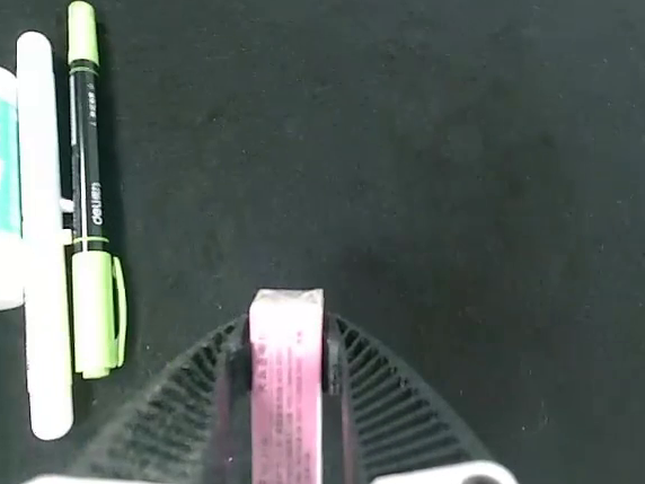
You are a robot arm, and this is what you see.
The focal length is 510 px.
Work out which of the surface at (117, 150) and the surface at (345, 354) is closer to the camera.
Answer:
The surface at (345, 354).
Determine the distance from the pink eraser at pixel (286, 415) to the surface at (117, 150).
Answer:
Approximately 12.5 cm.
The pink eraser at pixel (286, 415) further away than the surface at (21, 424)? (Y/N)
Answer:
N.
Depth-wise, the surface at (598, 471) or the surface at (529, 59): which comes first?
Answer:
The surface at (598, 471).
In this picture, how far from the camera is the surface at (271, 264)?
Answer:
Approximately 19.3 cm.
